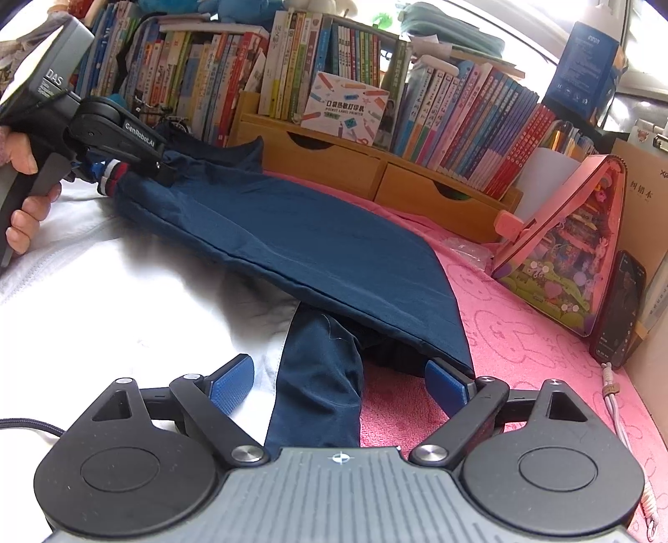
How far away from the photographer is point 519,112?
42.3cm

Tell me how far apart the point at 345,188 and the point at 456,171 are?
0.655ft

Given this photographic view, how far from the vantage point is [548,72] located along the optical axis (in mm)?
493

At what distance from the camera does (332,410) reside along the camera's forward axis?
0.360 ft

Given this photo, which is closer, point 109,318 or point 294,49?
point 109,318

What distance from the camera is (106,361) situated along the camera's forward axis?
11.8 cm

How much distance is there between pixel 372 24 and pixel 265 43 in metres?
0.19

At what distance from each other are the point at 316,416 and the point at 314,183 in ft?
1.32

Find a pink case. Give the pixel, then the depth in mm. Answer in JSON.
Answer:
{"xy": [563, 258], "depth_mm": 337}

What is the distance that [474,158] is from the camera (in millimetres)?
479

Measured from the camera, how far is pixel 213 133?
18.08 inches

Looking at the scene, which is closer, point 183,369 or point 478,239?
point 183,369

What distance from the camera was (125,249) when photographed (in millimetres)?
186

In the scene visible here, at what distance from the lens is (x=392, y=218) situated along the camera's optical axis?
44.0cm

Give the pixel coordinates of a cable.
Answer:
(614, 401)

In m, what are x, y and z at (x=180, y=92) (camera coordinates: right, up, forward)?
(-0.288, 0.351, 0.430)

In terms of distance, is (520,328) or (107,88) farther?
(107,88)

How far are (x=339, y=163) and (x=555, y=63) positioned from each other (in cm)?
62.4

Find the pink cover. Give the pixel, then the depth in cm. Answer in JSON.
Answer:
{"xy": [522, 346], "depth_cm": 27.8}

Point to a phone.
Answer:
[618, 309]

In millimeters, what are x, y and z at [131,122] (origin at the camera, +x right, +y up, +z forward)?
(-147, 116, 162)
